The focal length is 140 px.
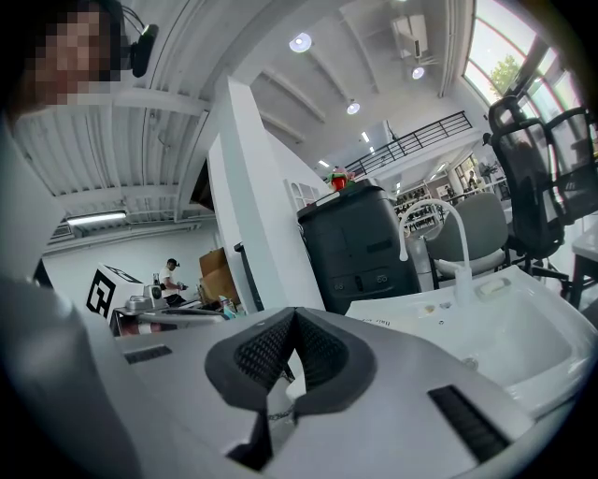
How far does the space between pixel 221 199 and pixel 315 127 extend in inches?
234.21

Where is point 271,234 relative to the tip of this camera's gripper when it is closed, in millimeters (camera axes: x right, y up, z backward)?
(-111, 68, -527)

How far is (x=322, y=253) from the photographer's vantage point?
31.13 inches

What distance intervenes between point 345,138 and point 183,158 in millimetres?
5870

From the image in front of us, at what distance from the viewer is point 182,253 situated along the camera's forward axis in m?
3.15

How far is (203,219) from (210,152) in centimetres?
235.6

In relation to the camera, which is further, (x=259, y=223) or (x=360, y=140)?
(x=360, y=140)

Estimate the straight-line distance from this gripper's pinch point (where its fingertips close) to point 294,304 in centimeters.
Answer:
55.8

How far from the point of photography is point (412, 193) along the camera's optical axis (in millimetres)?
4832

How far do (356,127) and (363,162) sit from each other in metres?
1.47

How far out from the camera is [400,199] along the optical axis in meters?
5.19

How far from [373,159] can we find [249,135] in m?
6.38

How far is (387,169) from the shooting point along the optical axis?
4684mm

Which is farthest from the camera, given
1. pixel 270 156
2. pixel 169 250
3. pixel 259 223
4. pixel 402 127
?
pixel 402 127

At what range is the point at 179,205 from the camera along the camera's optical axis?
2.44 m

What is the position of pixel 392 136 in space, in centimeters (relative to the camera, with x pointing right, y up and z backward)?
(386.3, 410.8, -432.8)

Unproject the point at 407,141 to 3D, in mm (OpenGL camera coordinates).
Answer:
(4353, 3782, -4072)

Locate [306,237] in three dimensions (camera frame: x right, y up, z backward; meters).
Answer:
(0.053, 0.003, -0.853)

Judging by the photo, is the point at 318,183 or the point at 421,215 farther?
the point at 421,215

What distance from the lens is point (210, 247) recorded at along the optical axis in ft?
12.01

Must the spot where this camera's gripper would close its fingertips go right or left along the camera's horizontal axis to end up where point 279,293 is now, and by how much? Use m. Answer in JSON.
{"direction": "left", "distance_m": 0.071}

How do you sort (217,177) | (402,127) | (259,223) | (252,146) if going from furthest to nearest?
(402,127)
(217,177)
(252,146)
(259,223)

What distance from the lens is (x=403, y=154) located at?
4.36 meters

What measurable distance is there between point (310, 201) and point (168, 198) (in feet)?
9.71

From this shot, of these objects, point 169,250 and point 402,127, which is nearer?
point 169,250

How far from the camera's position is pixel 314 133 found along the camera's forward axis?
5.45 metres

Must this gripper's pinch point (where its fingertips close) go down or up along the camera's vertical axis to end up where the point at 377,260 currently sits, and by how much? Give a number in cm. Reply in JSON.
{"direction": "down", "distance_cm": 5.8}
